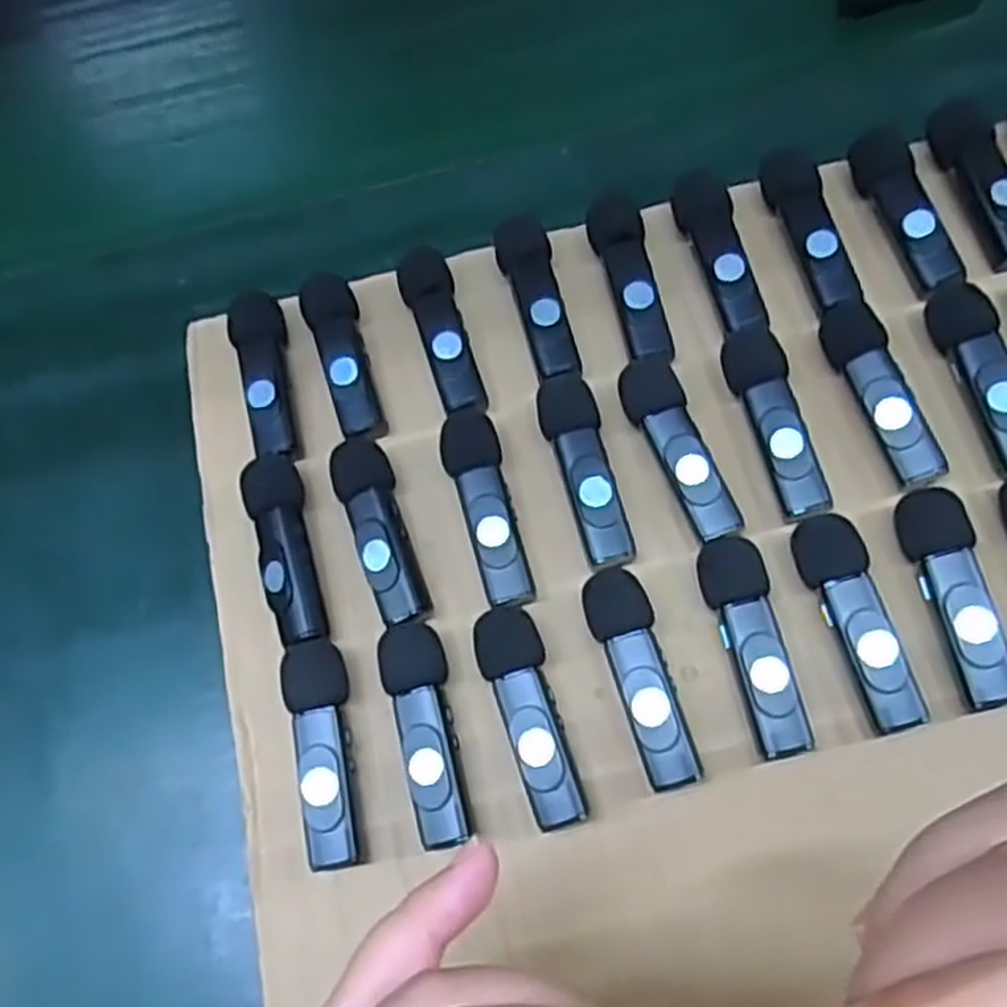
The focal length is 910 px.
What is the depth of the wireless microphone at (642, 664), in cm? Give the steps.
Edges: (602, 569), (687, 785)
True size parallel to the image plane ~ 6.9 cm
Apparent size = sqrt((687 - 602)**2 + (785 - 569)**2) = 232 px
Depth = focal length * true size / apparent size = 910 * 6.9 / 232 = 27.1 cm
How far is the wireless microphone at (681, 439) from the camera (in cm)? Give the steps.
Edges: (636, 360), (719, 537)
True size parallel to the image plane ~ 6.3 cm
Apparent size = sqrt((719 - 636)**2 + (537 - 360)**2) = 195 px
Depth = focal length * true size / apparent size = 910 * 6.3 / 195 = 29.4 cm
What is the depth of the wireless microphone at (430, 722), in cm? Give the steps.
Edges: (401, 623), (456, 845)
True size parallel to the image plane ~ 6.8 cm
Apparent size = sqrt((456 - 401)**2 + (845 - 623)**2) = 229 px
Depth = focal length * true size / apparent size = 910 * 6.8 / 229 = 27.0 cm
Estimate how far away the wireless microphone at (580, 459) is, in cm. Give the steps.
Edges: (558, 376), (610, 566)
True size parallel to the image plane ~ 6.4 cm
Apparent size = sqrt((610 - 558)**2 + (566 - 376)**2) = 197 px
Depth = focal length * true size / apparent size = 910 * 6.4 / 197 = 29.6 cm
